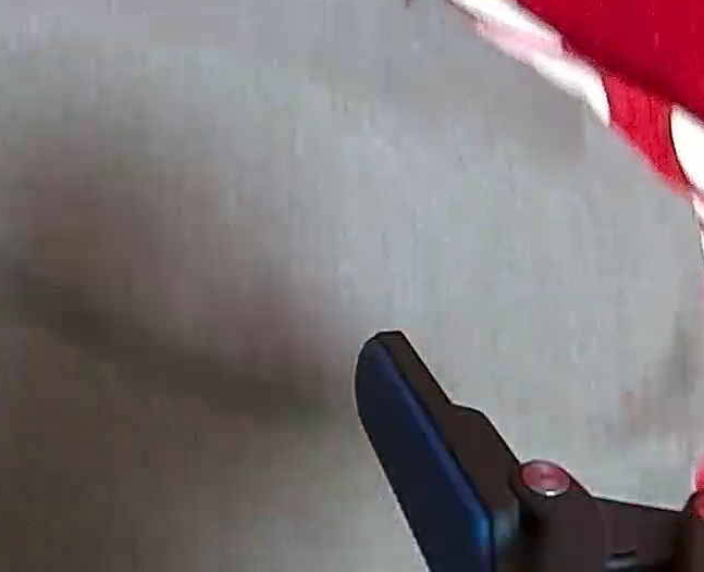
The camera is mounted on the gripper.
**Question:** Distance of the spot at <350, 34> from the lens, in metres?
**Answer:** ~0.277m

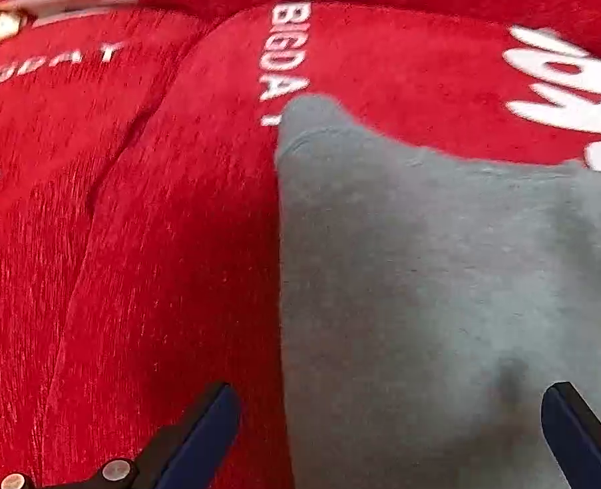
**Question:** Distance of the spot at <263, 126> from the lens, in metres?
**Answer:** ~0.244m

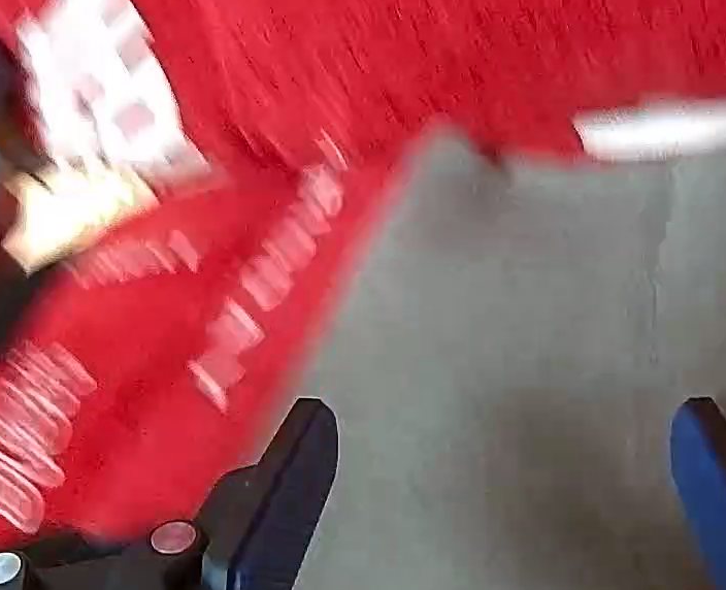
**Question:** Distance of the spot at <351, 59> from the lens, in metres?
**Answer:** ~0.347m

